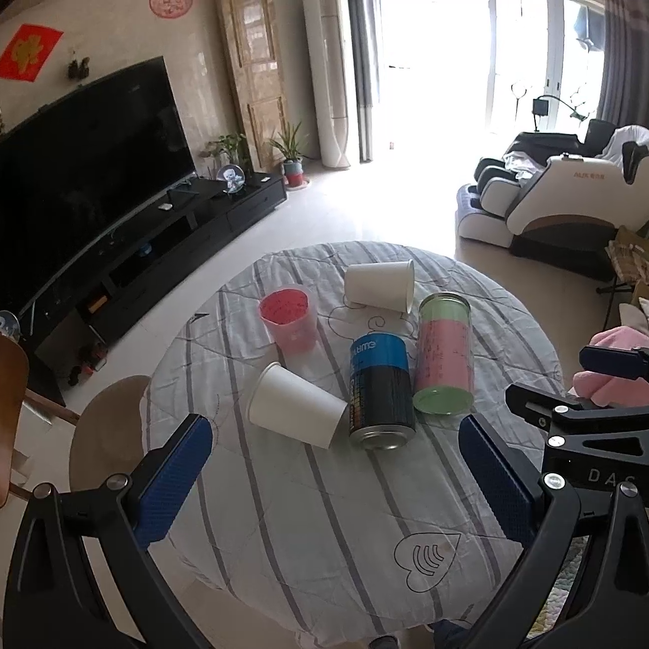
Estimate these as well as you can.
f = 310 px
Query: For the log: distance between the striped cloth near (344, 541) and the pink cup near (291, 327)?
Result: 23.5 centimetres
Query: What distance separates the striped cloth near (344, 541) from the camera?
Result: 24.1 centimetres
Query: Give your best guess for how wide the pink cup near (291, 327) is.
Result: 5.9 centimetres
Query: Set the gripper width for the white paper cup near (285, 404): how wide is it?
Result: 5.8 centimetres
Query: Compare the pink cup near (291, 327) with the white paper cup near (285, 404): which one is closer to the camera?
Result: The white paper cup
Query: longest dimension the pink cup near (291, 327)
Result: 8.4 centimetres
